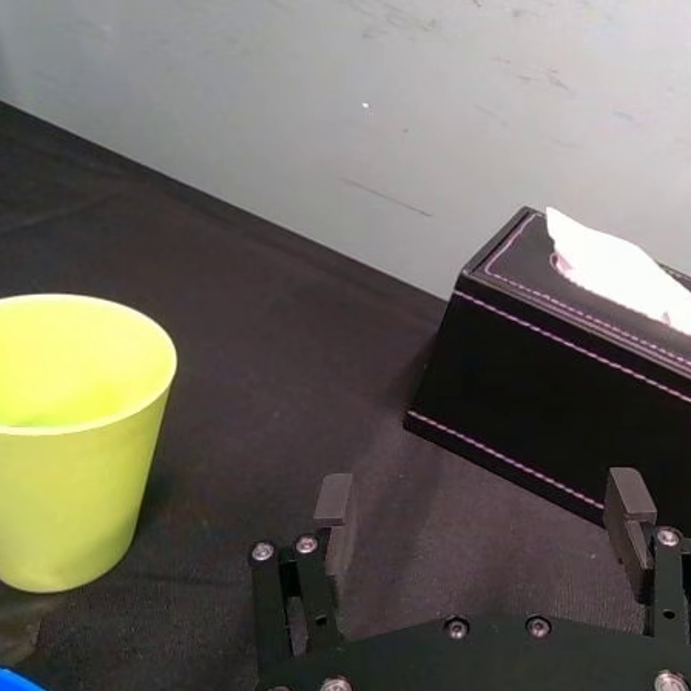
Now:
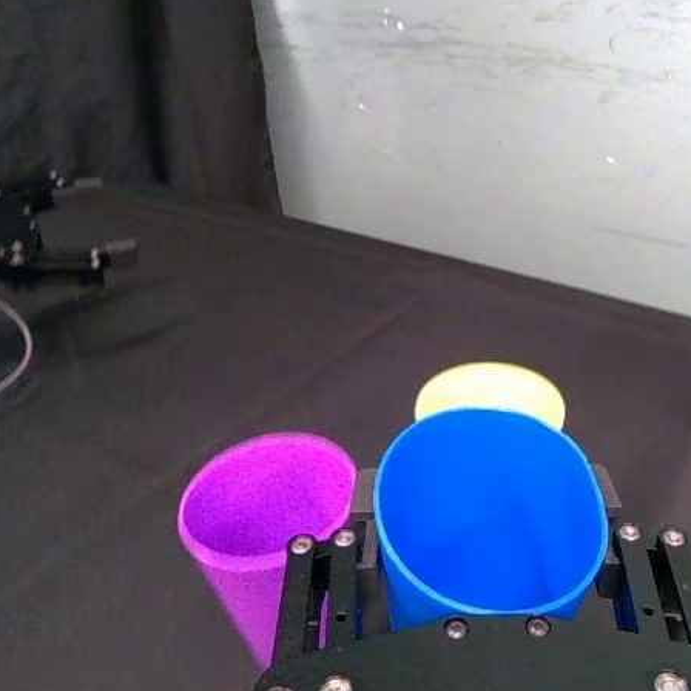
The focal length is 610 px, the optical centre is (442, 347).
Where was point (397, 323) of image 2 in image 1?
[36, 231]
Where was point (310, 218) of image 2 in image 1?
out of view
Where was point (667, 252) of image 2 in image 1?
[409, 217]
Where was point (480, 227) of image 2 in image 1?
[213, 150]
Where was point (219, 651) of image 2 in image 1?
out of view
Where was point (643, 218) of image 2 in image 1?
[391, 176]
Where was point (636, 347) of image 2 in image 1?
[342, 308]
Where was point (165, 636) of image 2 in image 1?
out of view
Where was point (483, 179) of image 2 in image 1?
[222, 93]
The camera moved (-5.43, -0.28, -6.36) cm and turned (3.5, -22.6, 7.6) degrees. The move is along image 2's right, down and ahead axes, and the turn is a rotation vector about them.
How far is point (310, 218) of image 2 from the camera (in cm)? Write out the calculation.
Match in image 1: out of view, so can't triangulate
Depth ≈ 110.3 cm
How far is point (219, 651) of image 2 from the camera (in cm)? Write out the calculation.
Match in image 1: out of view, so can't triangulate
Depth ≈ 25.5 cm
